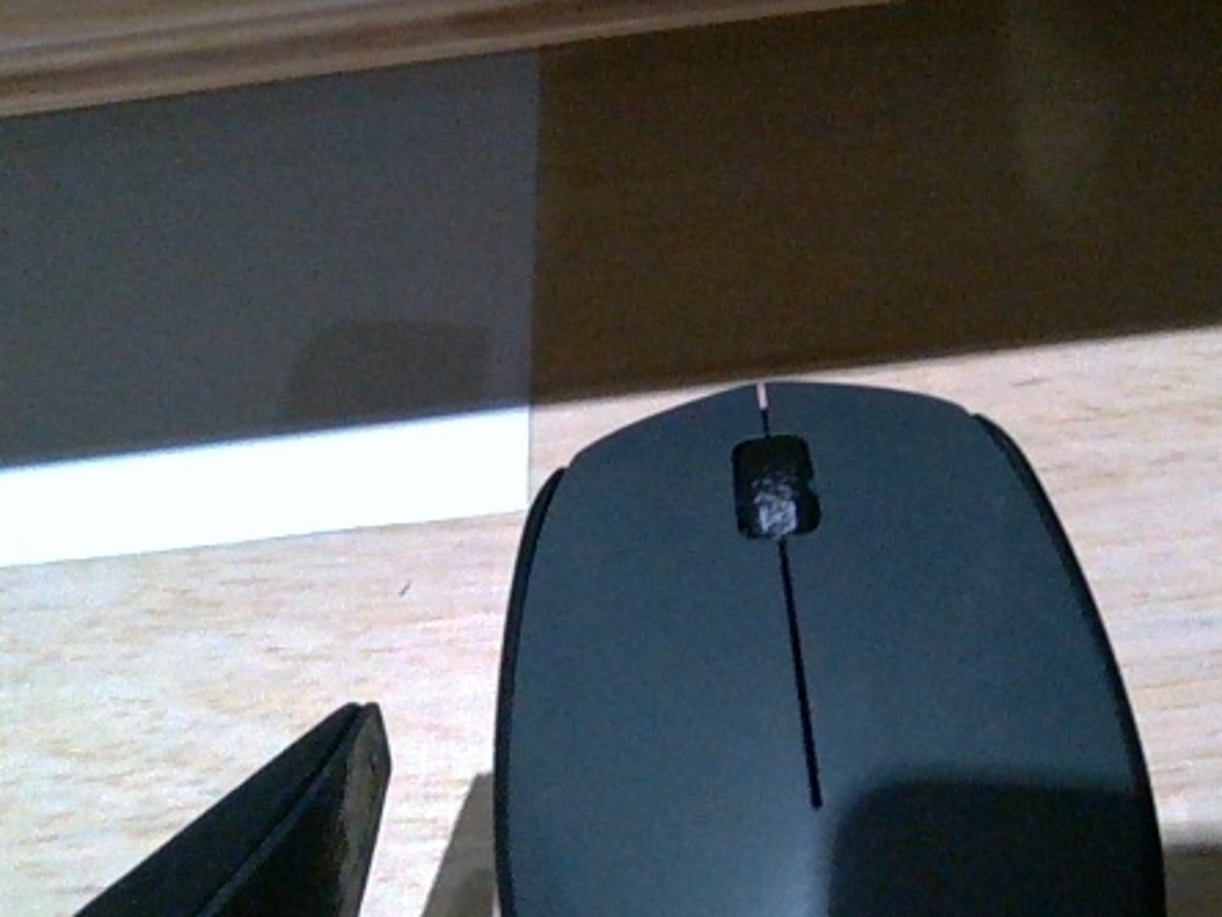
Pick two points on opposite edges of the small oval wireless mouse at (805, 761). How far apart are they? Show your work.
Actual size: about 5.5 cm
Opposite edges: (496, 761), (1143, 761)
Apparent size = 1143 - 496 = 647 px
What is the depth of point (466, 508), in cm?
14.3
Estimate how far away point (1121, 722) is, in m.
0.093
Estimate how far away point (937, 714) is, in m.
0.092
